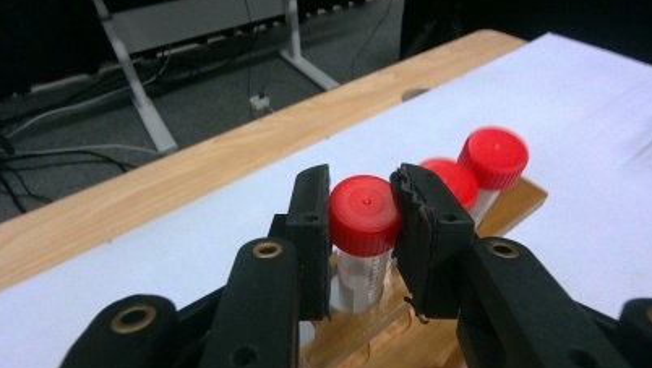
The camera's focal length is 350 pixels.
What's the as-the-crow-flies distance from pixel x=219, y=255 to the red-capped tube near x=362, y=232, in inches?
7.4
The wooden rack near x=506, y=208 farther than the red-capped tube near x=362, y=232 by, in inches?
3.0
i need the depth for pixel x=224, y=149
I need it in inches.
14.3
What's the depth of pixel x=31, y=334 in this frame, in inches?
8.3
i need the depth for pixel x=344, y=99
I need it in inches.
16.8
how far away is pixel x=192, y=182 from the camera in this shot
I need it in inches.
13.0
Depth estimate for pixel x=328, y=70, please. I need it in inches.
68.0
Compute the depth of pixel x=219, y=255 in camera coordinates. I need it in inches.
9.7
